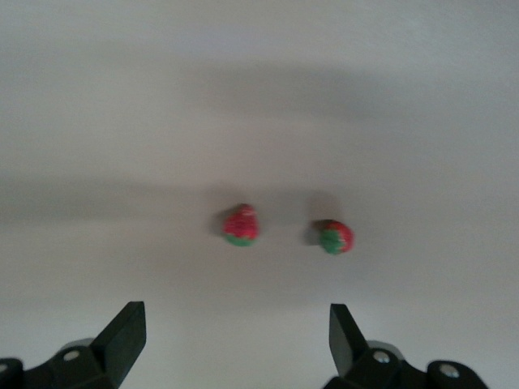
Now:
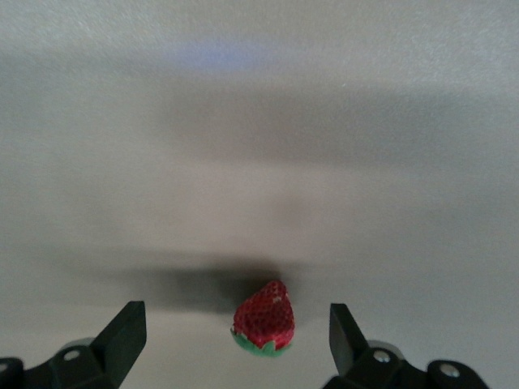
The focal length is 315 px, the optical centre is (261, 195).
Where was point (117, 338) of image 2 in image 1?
on the gripper
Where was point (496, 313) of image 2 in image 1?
[374, 221]
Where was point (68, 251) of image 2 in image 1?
[119, 193]
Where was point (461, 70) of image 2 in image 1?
[340, 84]
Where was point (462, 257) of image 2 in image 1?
[351, 188]
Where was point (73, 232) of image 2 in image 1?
[122, 181]
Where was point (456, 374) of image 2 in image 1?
on the gripper
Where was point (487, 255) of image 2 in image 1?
[365, 186]
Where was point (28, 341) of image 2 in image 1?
[90, 254]
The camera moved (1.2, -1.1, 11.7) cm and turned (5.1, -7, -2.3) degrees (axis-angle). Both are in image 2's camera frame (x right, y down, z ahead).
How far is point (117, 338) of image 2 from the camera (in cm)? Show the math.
In image 1: it moves with the camera, so can't triangulate
Depth by eye ≈ 12.0 cm
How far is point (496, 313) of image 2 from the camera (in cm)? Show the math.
In image 1: (374, 221)
Lens distortion: small
Corrected for the turn = (374, 221) rotated by (-5.1, 7, 2.3) degrees = (420, 257)
Disparity in x = 420 − 496 = -76 px
Pixels from centre = 420 − 261 = 159 px
Depth = (focal length × move right − pixels from centre × move ahead) / disparity = (315 × 1.2 − 159 × 11.7) / (-76) = (378 − 1860.3) / (-76) = -1482.3 / (-76) = 19.5 cm
